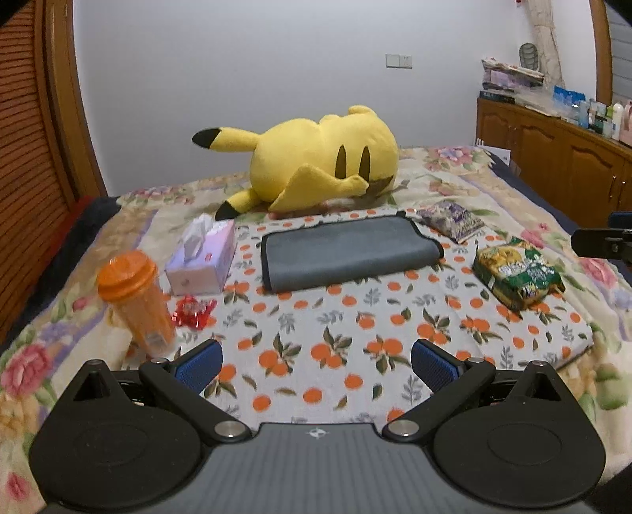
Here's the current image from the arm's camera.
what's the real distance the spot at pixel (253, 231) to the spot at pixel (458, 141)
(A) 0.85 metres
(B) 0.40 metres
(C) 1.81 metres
C

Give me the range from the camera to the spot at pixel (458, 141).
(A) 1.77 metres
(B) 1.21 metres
A

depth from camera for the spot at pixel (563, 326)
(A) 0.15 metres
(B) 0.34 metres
B

